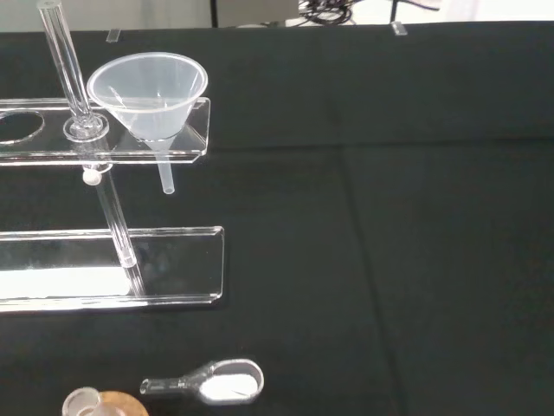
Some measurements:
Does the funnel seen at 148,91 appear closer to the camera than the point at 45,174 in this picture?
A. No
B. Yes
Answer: B. Yes
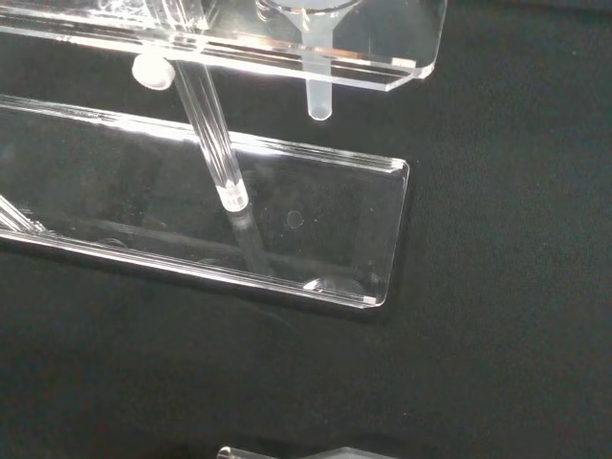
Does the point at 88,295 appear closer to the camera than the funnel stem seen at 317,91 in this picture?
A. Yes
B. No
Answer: B. No
